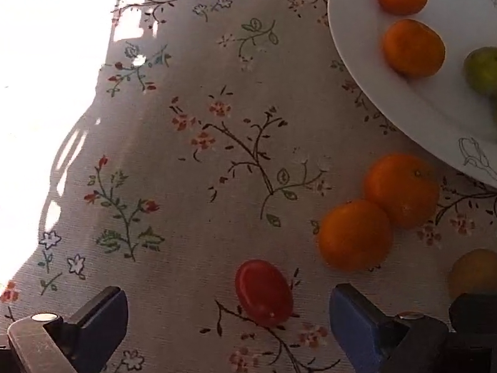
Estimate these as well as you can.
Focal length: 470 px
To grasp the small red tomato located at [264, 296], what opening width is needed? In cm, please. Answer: 1.9 cm
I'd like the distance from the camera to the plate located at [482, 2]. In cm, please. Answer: 26.3 cm
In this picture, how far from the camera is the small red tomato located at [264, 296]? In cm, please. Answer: 16.8 cm
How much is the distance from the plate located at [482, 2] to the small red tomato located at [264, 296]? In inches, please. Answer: 9.6 in
